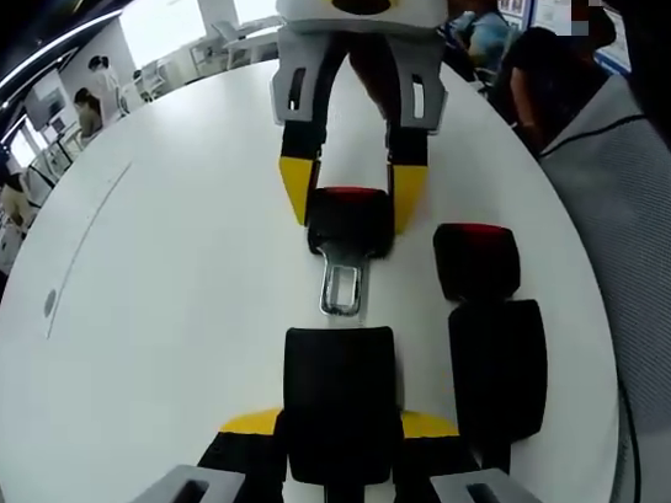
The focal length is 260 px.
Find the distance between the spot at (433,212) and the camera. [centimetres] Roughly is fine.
19
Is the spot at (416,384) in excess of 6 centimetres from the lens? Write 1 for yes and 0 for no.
1
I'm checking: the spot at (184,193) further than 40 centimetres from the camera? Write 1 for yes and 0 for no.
0
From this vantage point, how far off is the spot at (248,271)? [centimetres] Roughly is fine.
17
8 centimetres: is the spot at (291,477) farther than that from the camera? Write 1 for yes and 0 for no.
1
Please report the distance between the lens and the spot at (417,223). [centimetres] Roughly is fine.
18
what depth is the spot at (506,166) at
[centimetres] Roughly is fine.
22
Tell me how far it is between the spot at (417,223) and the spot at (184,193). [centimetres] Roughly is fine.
22
